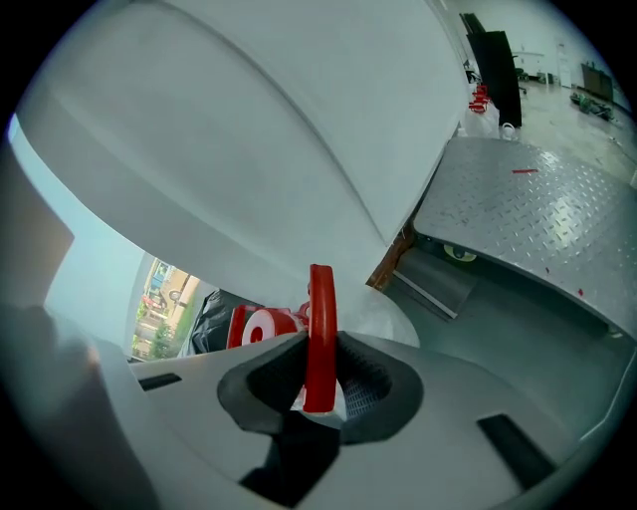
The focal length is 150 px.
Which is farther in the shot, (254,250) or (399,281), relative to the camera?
(399,281)

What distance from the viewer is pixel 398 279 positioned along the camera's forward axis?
24.32 inches

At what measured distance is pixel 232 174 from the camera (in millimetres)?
240

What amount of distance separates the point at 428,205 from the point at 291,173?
1.641ft

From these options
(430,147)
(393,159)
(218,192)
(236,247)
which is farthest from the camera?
(430,147)

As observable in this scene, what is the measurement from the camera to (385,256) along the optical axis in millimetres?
587

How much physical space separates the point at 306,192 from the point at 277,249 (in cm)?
15.4

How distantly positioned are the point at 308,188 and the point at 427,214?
435mm

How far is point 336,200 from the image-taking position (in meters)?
0.379

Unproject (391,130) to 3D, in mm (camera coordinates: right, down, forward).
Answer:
(204, -366, 343)

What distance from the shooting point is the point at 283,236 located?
0.356 meters

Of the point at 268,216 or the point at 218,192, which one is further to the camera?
the point at 268,216

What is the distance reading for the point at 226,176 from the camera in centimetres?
23.7

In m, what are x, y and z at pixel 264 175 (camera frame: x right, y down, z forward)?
(-0.116, -0.160, 0.270)

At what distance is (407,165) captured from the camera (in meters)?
0.434

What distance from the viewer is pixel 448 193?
17.26 inches

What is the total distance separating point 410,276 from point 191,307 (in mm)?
3315
